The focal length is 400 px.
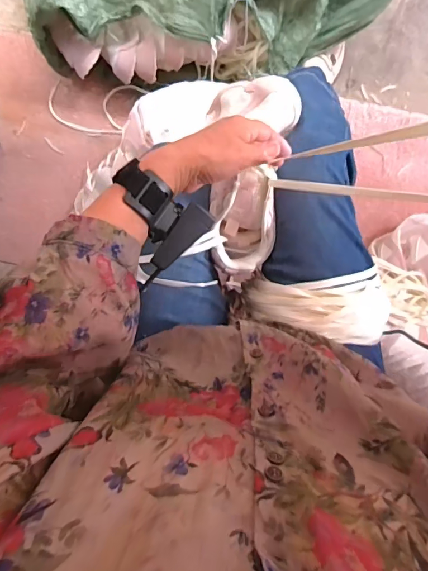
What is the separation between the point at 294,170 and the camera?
18.95 inches

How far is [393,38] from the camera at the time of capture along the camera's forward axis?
33.43 inches

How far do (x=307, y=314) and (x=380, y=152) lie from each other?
0.56 metres

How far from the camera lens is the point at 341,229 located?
477mm

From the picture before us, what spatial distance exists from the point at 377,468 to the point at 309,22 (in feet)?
2.38

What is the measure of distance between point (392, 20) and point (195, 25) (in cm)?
45.2

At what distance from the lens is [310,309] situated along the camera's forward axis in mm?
475

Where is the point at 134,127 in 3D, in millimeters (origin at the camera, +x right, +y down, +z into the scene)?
(-141, -279, 714)

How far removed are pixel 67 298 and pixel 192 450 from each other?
13.5 cm

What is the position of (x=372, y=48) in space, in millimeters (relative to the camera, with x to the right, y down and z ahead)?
(335, -500, 853)

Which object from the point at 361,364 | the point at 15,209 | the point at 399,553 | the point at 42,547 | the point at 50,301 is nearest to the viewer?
the point at 42,547

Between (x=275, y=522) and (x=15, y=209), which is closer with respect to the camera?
(x=275, y=522)

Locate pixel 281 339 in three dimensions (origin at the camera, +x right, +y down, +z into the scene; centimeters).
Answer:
(6.8, 5.5, 40.8)

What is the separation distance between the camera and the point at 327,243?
1.562 feet

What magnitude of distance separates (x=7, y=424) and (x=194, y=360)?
0.23m

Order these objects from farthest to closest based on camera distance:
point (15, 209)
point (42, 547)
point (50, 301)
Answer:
point (15, 209), point (50, 301), point (42, 547)

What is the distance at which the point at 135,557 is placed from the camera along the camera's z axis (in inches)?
7.77

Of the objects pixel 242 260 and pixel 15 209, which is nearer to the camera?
pixel 242 260

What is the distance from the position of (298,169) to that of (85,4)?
496mm

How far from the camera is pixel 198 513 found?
222 millimetres

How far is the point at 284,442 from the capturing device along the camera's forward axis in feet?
0.97

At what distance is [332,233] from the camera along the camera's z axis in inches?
18.73

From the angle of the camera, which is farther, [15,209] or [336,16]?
[15,209]
